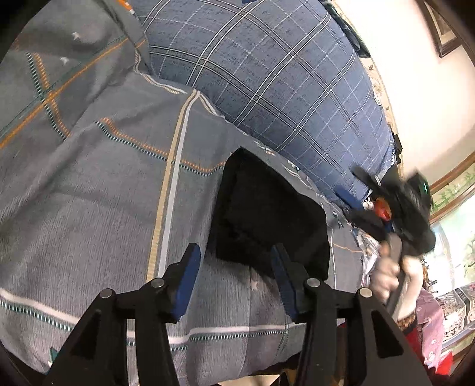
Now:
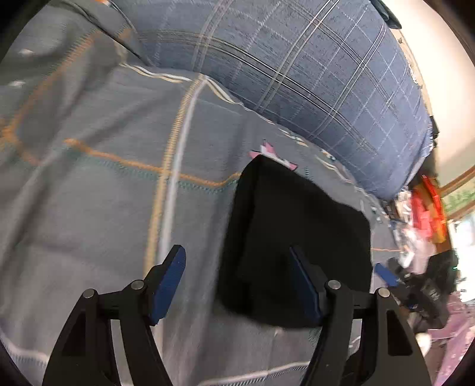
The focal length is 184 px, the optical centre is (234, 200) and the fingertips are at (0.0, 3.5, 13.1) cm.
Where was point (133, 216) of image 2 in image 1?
[147, 182]
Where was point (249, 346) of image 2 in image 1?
[232, 296]
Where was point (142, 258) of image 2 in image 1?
[153, 212]
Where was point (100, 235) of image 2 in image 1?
[121, 191]
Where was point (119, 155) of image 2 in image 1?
[138, 139]
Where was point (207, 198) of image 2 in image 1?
[200, 178]
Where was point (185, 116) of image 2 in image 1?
[183, 120]
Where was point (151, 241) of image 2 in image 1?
[161, 201]
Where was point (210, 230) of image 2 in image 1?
[202, 198]
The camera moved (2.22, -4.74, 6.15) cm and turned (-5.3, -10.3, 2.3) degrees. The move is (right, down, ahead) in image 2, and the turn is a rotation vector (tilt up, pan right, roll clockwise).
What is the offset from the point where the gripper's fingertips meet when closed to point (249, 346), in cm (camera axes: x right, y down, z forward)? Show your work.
In image 1: (232, 296)
Lens distortion: too large to triangulate
Depth by eye ≈ 13.3 cm
Right of the camera ≈ 1.4 cm
Down from the camera ≈ 13.8 cm
Offset = (right, down, depth) - fingertips = (1.4, 13.8, 13.3) - (0.0, 3.5, 13.1) = (1.4, 10.3, 0.2) cm
Between the fingers? no
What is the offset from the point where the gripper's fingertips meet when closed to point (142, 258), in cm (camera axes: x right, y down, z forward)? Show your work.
In image 1: (153, 212)
Lens distortion: too large to triangulate
Depth by eye ≈ 12.4 cm
Right of the camera ≈ -7.1 cm
Down from the camera ≈ 4.5 cm
Offset = (right, down, depth) - fingertips = (-7.1, 4.5, 12.4) - (0.0, 3.5, 13.1) = (-7.1, 1.0, -0.7) cm
Between the fingers? no
